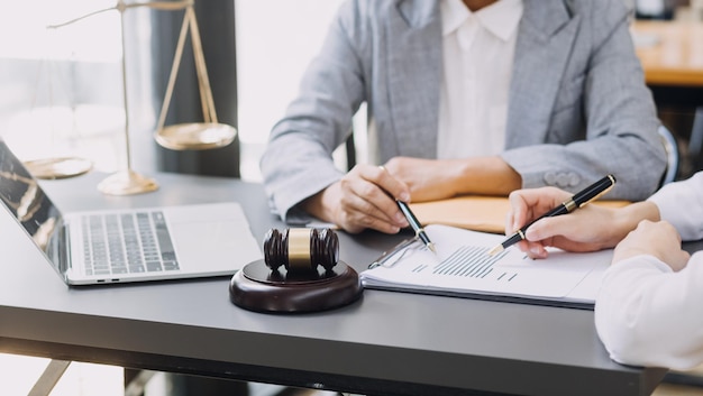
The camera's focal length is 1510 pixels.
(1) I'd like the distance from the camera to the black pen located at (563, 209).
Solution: 138.8 cm
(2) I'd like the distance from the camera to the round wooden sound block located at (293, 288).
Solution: 125.6 cm
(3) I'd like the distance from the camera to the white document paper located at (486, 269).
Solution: 134.3 cm
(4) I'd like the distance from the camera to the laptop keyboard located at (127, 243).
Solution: 142.8 cm
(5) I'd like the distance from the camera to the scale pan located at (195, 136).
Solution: 173.6 cm
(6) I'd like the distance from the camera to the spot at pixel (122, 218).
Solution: 151.4 cm
